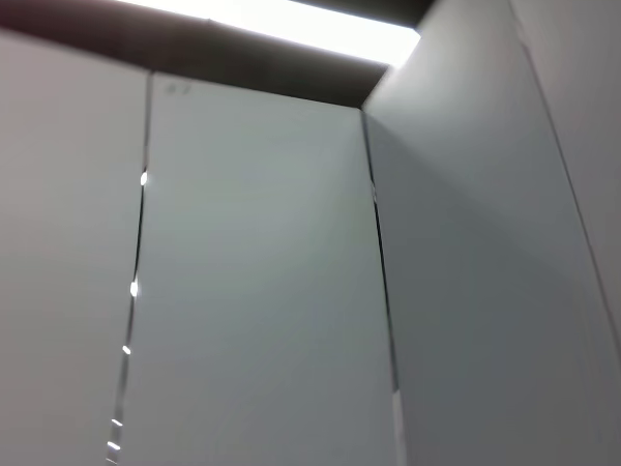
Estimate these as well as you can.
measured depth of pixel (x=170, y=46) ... 285.0 centimetres
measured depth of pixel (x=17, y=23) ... 266.1 centimetres
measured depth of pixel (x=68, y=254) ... 88.3 centimetres
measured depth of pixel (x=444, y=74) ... 99.5 centimetres
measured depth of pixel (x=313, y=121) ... 118.9 centimetres
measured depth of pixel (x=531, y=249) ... 75.1 centimetres
